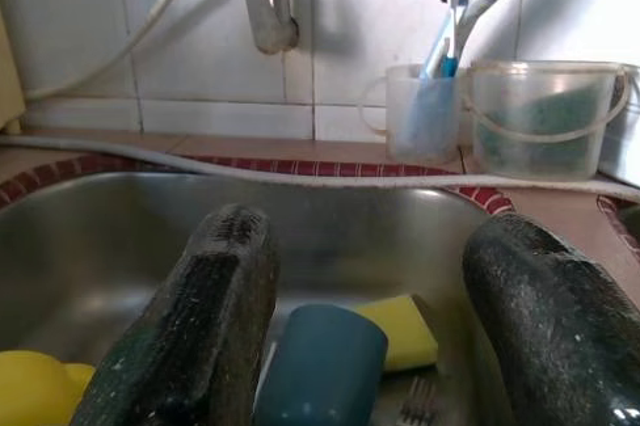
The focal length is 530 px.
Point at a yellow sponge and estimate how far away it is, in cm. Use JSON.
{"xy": [398, 329], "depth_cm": 45.6}
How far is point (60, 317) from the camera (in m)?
0.477
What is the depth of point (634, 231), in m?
0.423
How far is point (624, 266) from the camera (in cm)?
32.3
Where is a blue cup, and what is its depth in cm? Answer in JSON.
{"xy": [316, 388], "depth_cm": 34.8}
